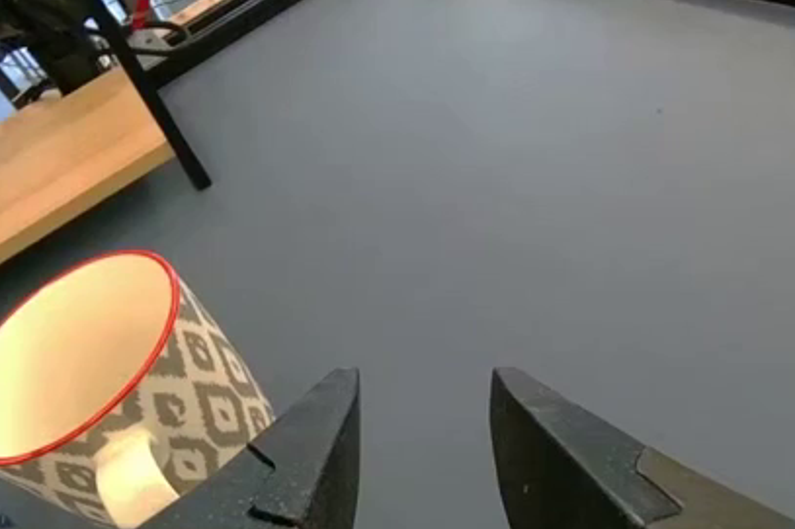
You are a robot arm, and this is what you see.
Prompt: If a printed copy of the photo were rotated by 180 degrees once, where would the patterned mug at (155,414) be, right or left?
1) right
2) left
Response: 1) right

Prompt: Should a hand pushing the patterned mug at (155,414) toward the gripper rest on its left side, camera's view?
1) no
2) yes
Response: 2) yes

